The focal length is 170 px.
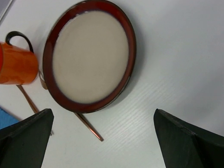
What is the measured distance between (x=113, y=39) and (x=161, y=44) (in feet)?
0.275

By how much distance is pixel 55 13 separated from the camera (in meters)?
0.369

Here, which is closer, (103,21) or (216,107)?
(216,107)

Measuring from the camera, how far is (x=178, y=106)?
24.1cm

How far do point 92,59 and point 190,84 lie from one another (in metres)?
0.170

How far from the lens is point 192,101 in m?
0.234

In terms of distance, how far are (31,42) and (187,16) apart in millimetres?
336

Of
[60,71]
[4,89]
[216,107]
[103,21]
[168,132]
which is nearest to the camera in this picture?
[168,132]

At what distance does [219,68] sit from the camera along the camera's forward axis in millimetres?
224

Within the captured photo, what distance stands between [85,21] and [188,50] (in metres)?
0.194

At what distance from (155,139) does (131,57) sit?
0.128 m

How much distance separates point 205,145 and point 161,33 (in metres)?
0.216

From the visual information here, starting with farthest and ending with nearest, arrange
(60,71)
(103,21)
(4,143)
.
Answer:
(60,71), (103,21), (4,143)

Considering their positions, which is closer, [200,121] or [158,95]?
[200,121]

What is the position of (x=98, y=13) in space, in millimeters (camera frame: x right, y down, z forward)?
(-24, -129, 312)

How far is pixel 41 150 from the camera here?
118 mm

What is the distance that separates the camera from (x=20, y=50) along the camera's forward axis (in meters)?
0.346

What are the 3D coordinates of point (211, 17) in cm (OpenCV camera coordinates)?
(13.3, -9.0, 23.6)

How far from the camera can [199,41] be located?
0.237 metres

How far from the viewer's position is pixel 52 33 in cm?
34.2

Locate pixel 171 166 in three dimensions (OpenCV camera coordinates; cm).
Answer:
(3.9, 5.4, 11.1)

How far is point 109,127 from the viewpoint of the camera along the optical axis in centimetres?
28.7

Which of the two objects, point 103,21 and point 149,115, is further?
point 103,21
